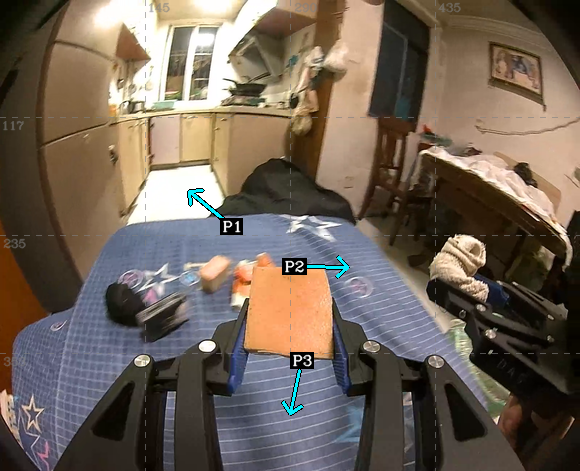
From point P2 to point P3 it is 0.9 feet.
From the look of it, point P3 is 0.6 feet from the camera.
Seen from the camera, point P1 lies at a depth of 6.5 feet.
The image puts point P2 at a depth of 1.3 feet.
